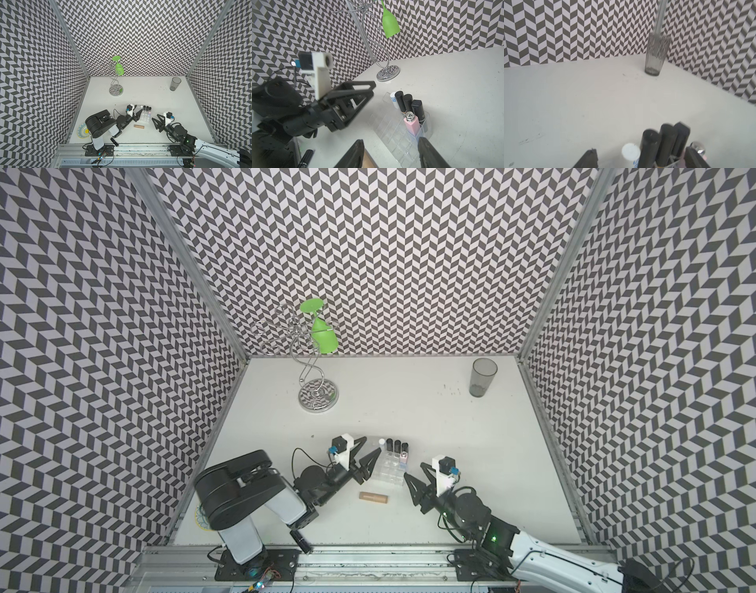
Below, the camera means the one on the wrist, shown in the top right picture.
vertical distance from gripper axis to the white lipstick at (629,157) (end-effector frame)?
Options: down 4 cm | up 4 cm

down 4 cm

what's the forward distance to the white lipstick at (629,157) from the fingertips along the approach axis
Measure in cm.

3 cm

